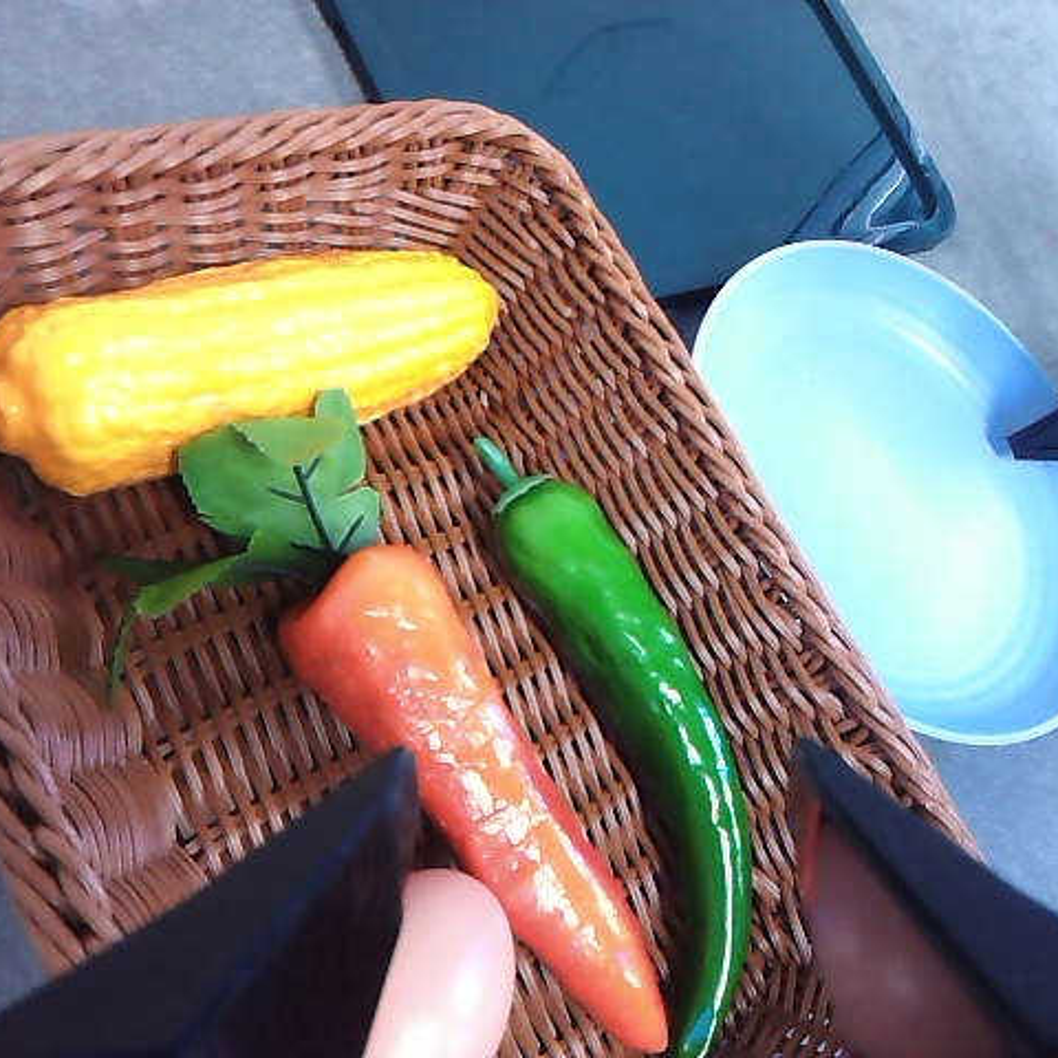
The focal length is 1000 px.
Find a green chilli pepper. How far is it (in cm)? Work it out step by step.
Pixel: (576, 571)
Edges: (558, 481), (733, 992)
Size in pixels = sqrt((733 - 558)^2 + (992 - 481)^2) = 540 px
Real size ≈ 14.3 cm
Distance = focal length * real size / size in pixels = 1000 * 14.3 / 540 = 26.5 cm
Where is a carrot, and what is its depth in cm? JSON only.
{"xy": [384, 644], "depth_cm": 22.9}
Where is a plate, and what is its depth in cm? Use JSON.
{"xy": [869, 384], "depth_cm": 41.8}
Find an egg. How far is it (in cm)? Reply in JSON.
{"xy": [448, 986], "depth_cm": 20.8}
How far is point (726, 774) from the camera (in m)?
0.27
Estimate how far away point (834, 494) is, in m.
0.39
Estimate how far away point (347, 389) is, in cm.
25.2
